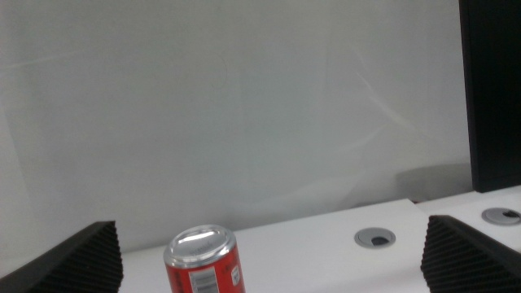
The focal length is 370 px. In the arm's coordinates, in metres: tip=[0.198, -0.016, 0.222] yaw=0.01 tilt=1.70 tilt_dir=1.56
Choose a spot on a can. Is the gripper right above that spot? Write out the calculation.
Can: pixel (201, 252)
Spot straight below the gripper: below the picture
Gap right in the picture ≈ -0.059 m
Gap up in the picture ≈ 0.138 m
Picture right, in the arm's axes = (cos(yaw), sin(yaw)) = (cos(0.01), sin(0.01)) = (1.000, 0.010)
Picture up, in the arm's axes = (-sin(yaw), cos(yaw)) = (-0.010, 1.000)
Move = gap right × picture right + gap up × picture up = -0.059 × (1.000, 0.010) + 0.138 × (-0.010, 1.000) = (-0.060, 0.137) m
Target = tip + move = (0.198, -0.016) + (-0.060, 0.137) = (0.138, 0.121) m
Distance to move = √((-0.060)² + 0.137²) = 0.150 m
Lined up (within 0.02 m)? 0.150 ≥ 0.02, so no
